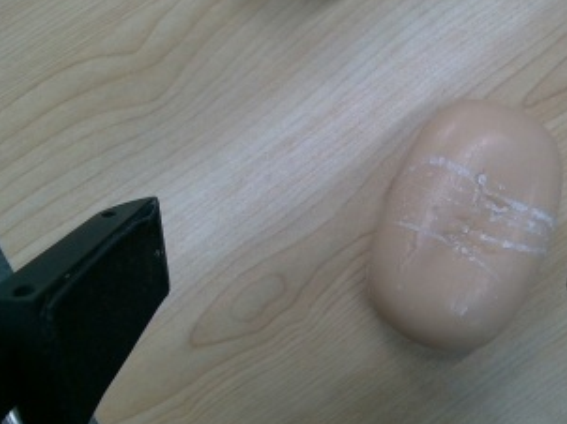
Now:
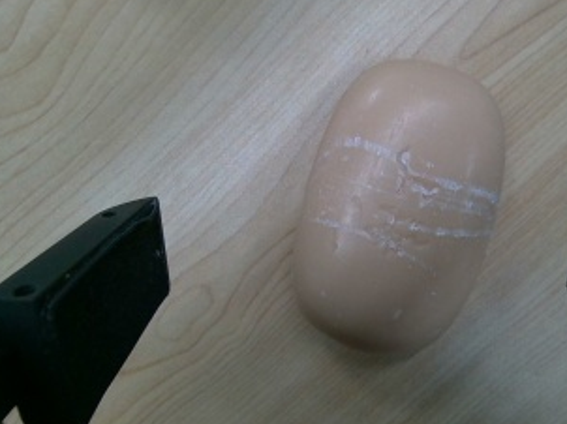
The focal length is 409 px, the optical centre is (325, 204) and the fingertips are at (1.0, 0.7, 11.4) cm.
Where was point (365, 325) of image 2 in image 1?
[433, 319]
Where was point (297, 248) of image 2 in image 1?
[377, 247]
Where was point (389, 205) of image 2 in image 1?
[464, 216]
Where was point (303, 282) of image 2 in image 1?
[380, 276]
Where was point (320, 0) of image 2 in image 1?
[408, 44]
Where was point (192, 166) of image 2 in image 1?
[282, 168]
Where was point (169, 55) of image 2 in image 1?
[274, 73]
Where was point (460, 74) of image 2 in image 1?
[526, 116]
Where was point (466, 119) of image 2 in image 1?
[533, 153]
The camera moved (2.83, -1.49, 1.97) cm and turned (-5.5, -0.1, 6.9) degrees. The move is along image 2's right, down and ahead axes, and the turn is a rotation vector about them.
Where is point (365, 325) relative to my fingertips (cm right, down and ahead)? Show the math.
Match in image 1: (433, 319)
Lens distortion: small
Corrected for the turn = (433, 319) rotated by (5.5, 0.1, -6.9) degrees = (442, 264)
Shift in x = 442 - 365 = 77 px
Pixels from centre = 442 - 325 = 117 px
Depth = (focal length · move right - pixels from centre · move ahead) / shift = (409 · 2.83 - 117 · 1.97) / 77 = (1157.47 - 230.49) / 77 = 926.98 / 77 = 12.0 cm
Right of the camera = (x - centre x) · depth / focal length = (365 - 325) · 12.0 / 409 = 1.2 cm
Down from the camera = (y - centre y) · depth / focal length = (325 - 204) · 12.0 / 409 = 3.6 cm
From the fingertips = (right, down, depth) - fingertips = (1.2, 3.6, 12.0) - (1.0, 0.7, 11.4) = (0.2, 2.9, 0.6) cm
Is that point where the fingertips would close? no
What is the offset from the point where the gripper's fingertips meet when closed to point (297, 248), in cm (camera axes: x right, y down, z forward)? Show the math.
Match in image 1: (377, 247)
Lens distortion: small
Corrected for the turn = (377, 247) rotated by (5.5, 0.1, -6.9) degrees = (380, 201)
Shift in x = 380 - 297 = 83 px
Pixels from centre = 380 - 325 = 55 px
Depth = (focal length · move right - pixels from centre · move ahead) / shift = (409 · 2.83 - 55 · 1.97) / 83 = (1157.47 - 108.35) / 83 = 1049.12 / 83 = 12.6 cm
Right of the camera = (x - centre x) · depth / focal length = (297 - 325) · 12.6 / 409 = -0.9 cm
Down from the camera = (y - centre y) · depth / focal length = (248 - 204) · 12.6 / 409 = 1.4 cm
From the fingertips = (right, down, depth) - fingertips = (-0.9, 1.4, 12.6) - (1.0, 0.7, 11.4) = (-1.9, 0.7, 1.2) cm
Is that point where the fingertips would close? maybe
